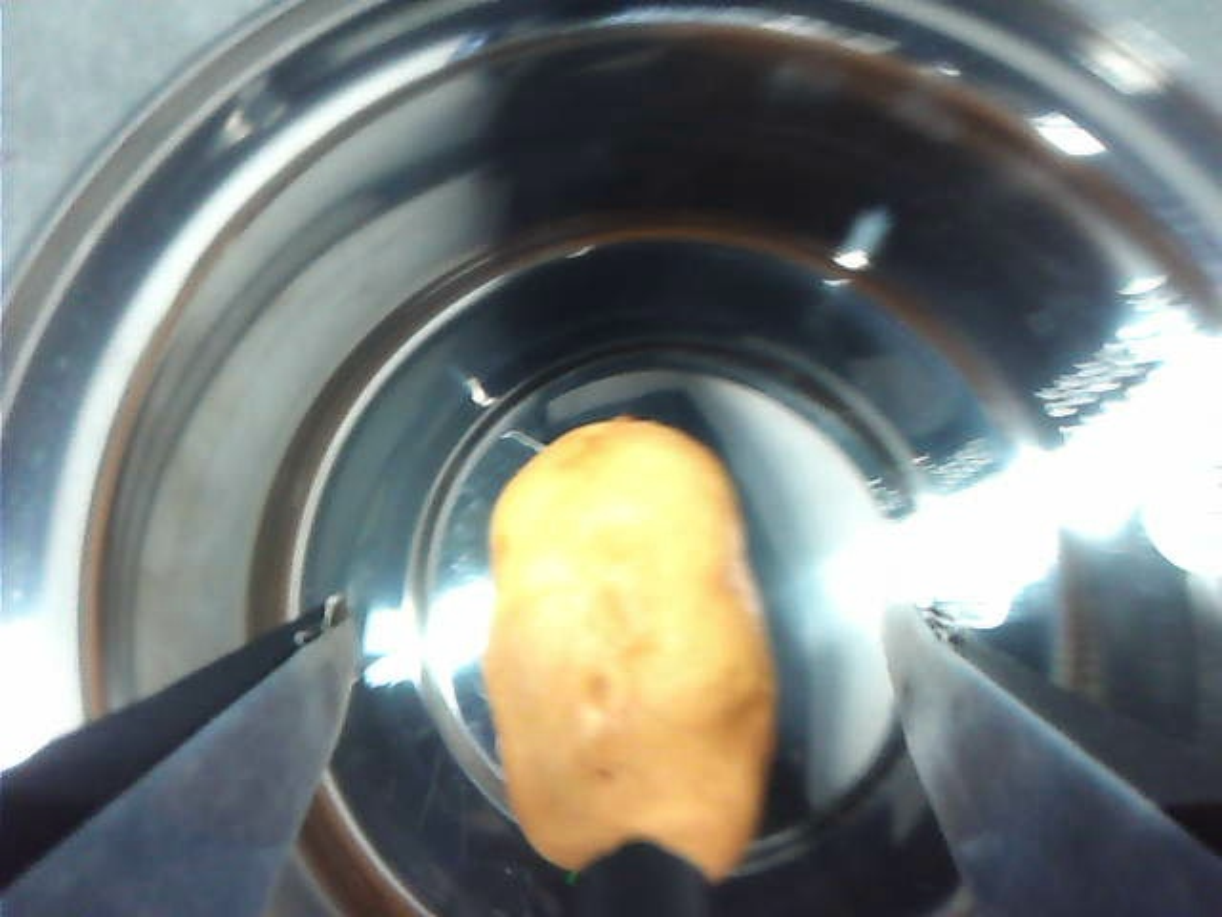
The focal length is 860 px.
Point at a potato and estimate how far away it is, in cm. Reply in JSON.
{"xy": [629, 734], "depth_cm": 9.9}
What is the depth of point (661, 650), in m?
0.107
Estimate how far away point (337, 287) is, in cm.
18.7
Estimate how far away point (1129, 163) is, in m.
0.149
